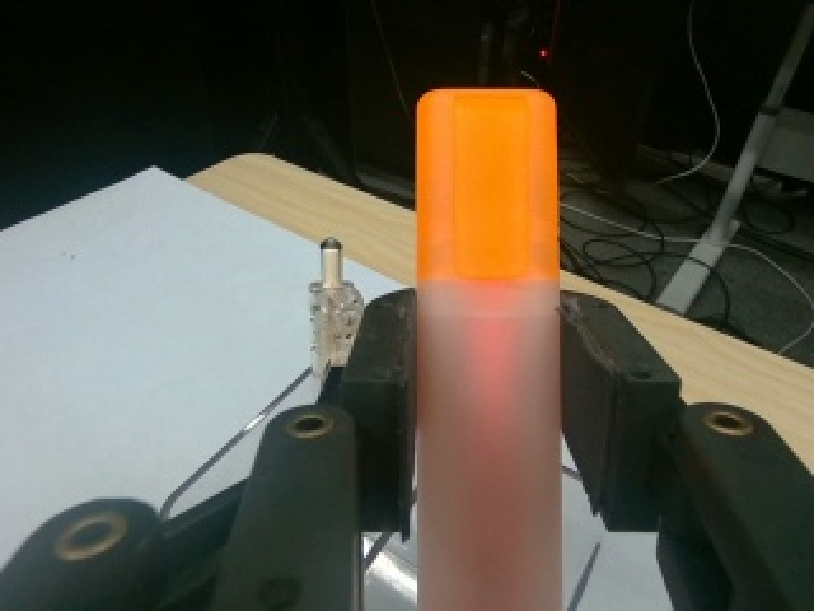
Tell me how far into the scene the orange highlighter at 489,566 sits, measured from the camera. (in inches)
around 3.3 in
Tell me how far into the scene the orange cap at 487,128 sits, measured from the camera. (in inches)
around 3.4 in
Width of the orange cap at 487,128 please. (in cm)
around 2.2 cm
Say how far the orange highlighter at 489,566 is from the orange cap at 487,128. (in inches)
around 2.7 in
